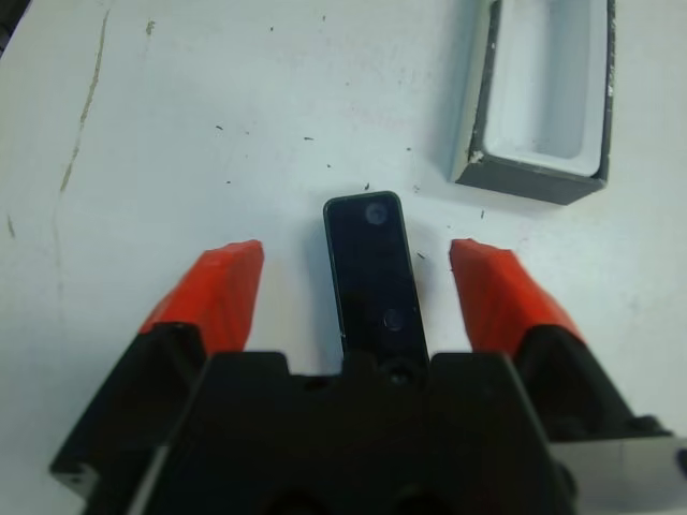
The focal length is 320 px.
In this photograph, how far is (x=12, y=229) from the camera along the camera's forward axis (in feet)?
0.39

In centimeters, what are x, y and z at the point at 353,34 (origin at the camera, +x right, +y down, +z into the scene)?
(0.0, -10.3, 13.5)

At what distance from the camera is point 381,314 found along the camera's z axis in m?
0.11

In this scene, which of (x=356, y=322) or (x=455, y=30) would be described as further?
(x=455, y=30)

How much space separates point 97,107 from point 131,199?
42 millimetres

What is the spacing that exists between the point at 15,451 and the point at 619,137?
26.7 centimetres

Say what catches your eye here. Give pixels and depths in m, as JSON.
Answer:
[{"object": "box", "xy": [542, 97], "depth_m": 0.132}]

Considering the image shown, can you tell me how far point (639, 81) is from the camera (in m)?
0.14

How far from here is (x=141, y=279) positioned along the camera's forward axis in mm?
120

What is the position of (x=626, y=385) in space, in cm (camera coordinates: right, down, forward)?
(10.6, 4.2, 12.3)

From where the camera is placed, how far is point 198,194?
12.4 cm

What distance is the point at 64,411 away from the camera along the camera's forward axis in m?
0.11

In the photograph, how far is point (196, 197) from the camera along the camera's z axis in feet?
0.41

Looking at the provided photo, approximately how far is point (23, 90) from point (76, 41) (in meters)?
0.03

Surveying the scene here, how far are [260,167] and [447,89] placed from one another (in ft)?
0.28

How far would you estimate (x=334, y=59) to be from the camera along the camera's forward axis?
0.438ft
